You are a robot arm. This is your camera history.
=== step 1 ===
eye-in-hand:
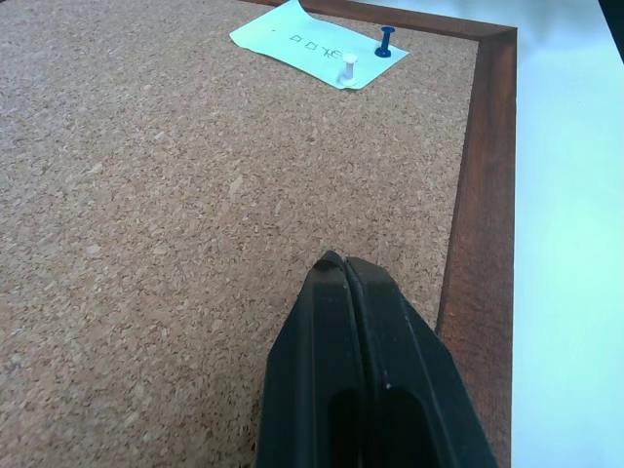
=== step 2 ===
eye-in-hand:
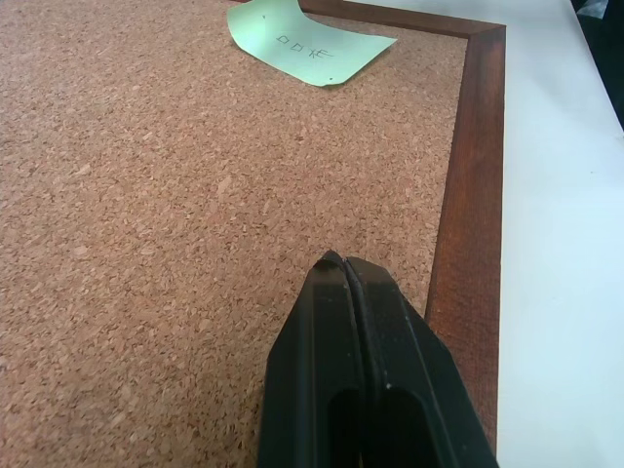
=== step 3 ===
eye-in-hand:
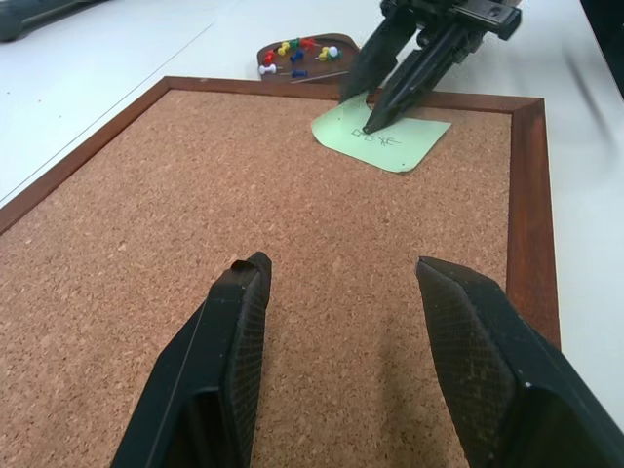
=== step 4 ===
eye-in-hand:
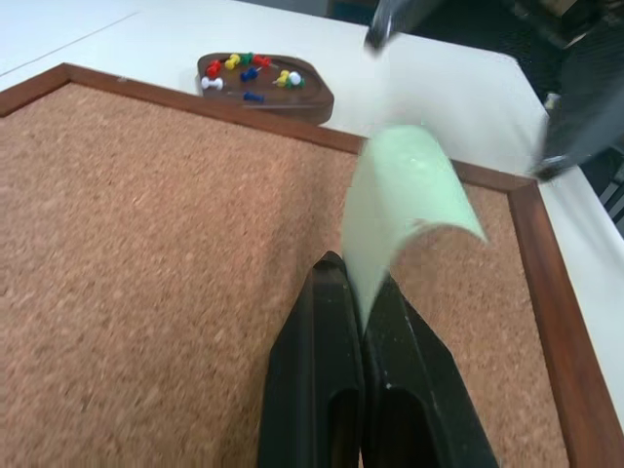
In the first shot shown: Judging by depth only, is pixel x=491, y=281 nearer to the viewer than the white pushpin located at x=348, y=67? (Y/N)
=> Y.
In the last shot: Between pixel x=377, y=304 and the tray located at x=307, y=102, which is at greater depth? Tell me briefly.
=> The tray located at x=307, y=102 is further away.
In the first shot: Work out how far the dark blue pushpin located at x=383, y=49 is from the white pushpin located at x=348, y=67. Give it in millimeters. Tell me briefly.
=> Just about 33 mm.
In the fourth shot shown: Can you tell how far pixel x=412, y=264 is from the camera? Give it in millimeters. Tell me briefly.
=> Estimated at 157 mm.
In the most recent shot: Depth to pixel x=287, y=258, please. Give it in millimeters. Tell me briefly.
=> Pixel x=287, y=258 sits about 149 mm away.
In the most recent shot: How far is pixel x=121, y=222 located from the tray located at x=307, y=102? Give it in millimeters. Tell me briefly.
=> Around 150 mm.
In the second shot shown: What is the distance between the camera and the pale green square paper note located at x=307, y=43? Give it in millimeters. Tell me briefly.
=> Around 189 mm.
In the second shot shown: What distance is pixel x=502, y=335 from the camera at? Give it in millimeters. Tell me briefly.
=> Close to 98 mm.
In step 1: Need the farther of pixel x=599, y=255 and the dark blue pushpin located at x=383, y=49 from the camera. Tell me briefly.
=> The dark blue pushpin located at x=383, y=49, I'd say.
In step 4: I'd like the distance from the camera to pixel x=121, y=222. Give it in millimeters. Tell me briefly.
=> About 149 mm from the camera.
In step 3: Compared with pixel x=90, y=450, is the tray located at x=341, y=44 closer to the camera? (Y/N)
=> N.
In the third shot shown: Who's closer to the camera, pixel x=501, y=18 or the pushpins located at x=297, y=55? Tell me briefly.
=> That's pixel x=501, y=18.
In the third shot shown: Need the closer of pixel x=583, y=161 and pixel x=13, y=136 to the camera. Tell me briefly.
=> It looks like pixel x=583, y=161 is nearer.
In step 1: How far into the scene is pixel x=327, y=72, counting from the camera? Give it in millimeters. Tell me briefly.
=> Estimated at 173 mm.
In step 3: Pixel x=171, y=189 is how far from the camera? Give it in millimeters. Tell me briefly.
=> I'd say 221 mm.
